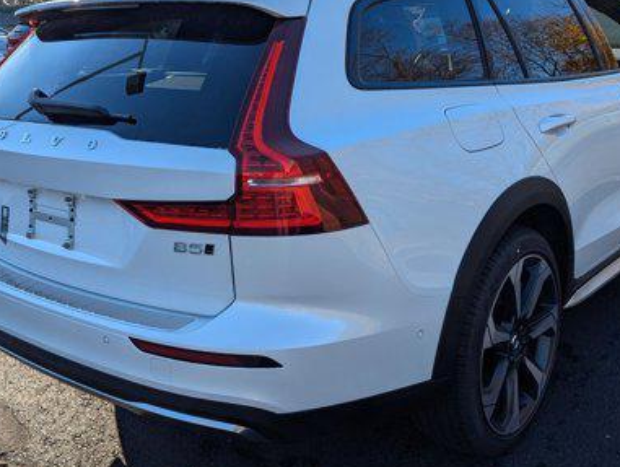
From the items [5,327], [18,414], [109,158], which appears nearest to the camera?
[109,158]

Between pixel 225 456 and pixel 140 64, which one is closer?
pixel 140 64

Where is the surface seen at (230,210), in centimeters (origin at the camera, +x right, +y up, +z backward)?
(-21, 6, -193)

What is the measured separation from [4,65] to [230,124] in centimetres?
142

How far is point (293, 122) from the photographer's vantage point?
6.46ft

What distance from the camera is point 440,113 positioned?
2.30 m

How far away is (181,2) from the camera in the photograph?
2.32m

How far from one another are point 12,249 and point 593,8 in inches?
113

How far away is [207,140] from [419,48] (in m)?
0.85

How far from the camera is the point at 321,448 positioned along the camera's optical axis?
9.23 feet

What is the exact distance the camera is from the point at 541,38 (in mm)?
3020

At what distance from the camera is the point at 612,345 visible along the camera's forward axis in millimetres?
3458

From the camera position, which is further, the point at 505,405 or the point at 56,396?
the point at 56,396

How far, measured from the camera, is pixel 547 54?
3005mm

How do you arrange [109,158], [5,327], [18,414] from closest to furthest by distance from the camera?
[109,158] → [5,327] → [18,414]

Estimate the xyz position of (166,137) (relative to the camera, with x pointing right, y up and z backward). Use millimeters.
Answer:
(-397, 267, -2062)

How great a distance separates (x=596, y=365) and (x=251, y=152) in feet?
6.96

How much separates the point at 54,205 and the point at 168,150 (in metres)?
0.54

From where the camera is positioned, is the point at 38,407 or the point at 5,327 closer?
the point at 5,327

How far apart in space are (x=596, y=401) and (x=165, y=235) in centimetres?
195

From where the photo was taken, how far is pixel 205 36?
2.23 meters

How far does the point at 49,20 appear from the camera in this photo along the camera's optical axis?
9.22 ft

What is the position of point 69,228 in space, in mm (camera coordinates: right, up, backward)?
(-734, 16, -2288)
